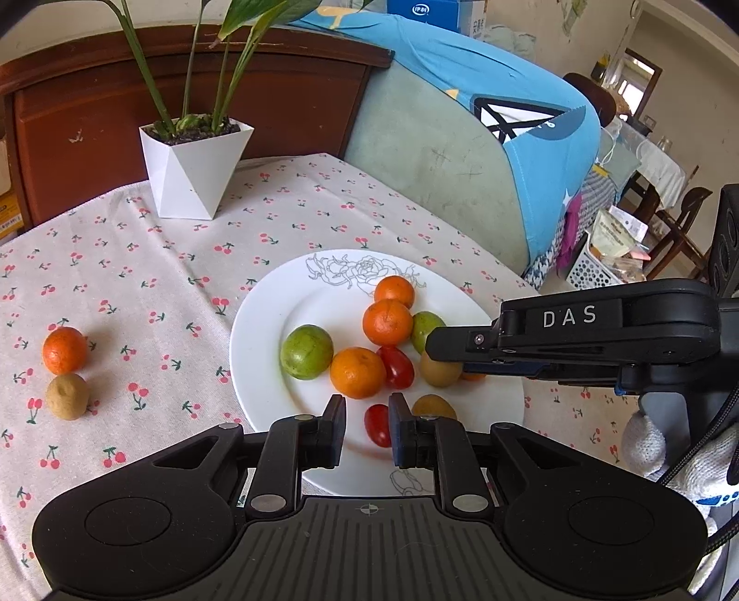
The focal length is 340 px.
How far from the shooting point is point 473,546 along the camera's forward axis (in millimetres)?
48

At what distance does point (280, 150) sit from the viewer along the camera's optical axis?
1.326 ft

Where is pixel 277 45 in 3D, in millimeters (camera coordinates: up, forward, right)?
(283, 265, -97)

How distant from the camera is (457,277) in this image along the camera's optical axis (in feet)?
1.070

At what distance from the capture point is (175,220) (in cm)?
27.9

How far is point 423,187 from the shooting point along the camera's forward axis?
1.462 feet

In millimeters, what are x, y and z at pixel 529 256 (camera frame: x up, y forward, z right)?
(81, 404, 203)

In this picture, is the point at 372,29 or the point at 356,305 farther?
the point at 372,29

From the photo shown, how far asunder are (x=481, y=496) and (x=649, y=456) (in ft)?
0.297

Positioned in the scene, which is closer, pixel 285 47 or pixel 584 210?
pixel 285 47

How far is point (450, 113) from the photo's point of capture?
1.218 ft

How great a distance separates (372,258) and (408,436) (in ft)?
0.670

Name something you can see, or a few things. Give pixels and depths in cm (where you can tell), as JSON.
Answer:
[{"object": "small red tomato", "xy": [378, 426], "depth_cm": 18.1}, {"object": "white plate", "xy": [259, 342], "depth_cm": 20.2}, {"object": "orange fruit", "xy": [65, 350]}, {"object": "table", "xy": [287, 217], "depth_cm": 32.3}, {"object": "small brown fruit", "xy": [67, 396]}, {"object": "green fruit", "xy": [306, 352], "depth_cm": 18.7}]

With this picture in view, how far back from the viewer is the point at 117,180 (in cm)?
26.1

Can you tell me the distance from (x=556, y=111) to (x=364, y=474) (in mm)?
393

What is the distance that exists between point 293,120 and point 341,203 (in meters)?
0.143

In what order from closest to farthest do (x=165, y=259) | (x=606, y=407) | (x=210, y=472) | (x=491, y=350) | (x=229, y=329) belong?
(x=210, y=472) < (x=491, y=350) < (x=229, y=329) < (x=165, y=259) < (x=606, y=407)

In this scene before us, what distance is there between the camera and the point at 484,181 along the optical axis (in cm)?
38.4
